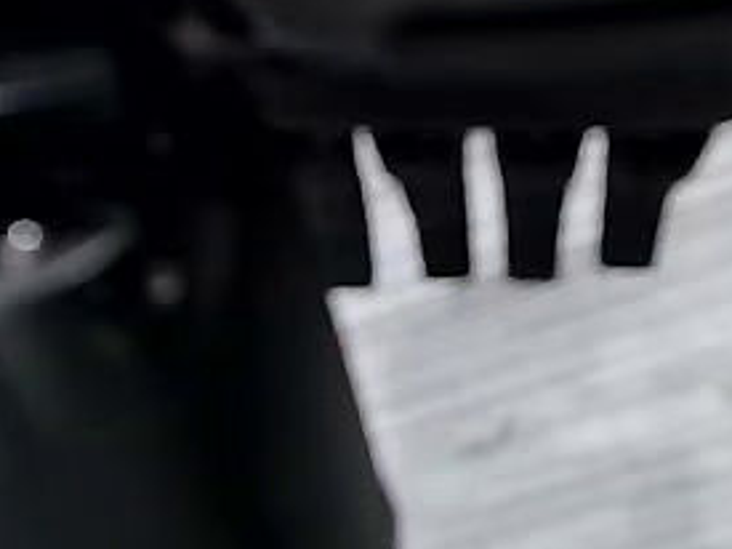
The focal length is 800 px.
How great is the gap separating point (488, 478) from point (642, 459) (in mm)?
120

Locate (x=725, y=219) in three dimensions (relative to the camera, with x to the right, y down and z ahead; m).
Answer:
(0.264, -0.041, 0.558)

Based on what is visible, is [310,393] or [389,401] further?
[389,401]

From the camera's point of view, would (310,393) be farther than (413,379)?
No

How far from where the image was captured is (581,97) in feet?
0.23

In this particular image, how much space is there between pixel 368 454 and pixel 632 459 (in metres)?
0.53

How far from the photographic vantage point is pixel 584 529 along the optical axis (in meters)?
0.57

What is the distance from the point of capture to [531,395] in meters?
0.60

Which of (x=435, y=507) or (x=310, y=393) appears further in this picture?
(x=435, y=507)

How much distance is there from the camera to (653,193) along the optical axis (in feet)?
0.39

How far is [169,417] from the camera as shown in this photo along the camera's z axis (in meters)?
0.07

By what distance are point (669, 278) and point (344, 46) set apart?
0.55m

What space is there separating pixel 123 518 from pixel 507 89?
0.05 m

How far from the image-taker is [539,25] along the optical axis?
0.06 meters

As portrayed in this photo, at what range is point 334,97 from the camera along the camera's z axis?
0.07 meters

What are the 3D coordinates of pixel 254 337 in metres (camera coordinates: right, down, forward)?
(-0.009, 0.005, 0.069)

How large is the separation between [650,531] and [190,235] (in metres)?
0.56

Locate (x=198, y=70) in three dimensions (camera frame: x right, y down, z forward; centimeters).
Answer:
(-1.3, -1.7, 7.0)

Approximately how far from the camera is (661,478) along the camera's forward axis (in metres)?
0.55

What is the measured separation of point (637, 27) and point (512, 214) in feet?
0.23

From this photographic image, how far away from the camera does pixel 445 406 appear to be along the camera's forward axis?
24.87 inches
